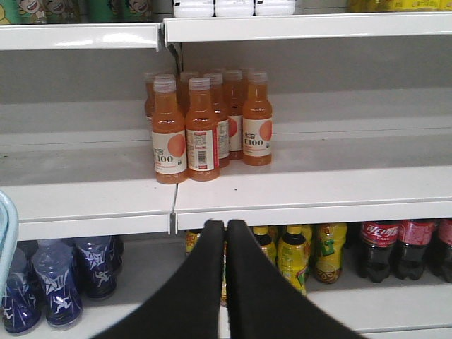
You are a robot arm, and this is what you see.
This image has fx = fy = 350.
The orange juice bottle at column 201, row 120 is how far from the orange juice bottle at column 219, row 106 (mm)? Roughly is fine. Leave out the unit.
63
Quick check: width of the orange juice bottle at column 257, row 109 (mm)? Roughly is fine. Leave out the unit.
59
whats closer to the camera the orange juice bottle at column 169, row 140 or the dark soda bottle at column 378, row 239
orange juice bottle
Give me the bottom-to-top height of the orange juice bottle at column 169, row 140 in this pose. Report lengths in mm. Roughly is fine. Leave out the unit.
191
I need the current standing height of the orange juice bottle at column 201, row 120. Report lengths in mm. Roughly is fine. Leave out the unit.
189
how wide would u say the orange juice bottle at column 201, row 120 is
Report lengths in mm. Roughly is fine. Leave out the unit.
57
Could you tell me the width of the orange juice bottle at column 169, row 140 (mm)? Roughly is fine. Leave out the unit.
58
